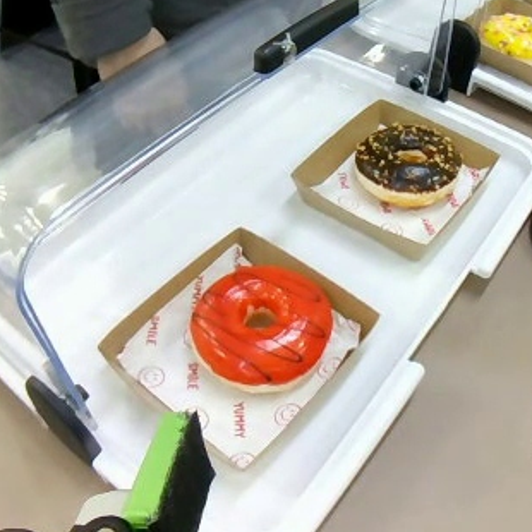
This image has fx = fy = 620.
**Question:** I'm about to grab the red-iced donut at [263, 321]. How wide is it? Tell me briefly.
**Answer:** In reality, the red-iced donut at [263, 321] is 90 mm wide.

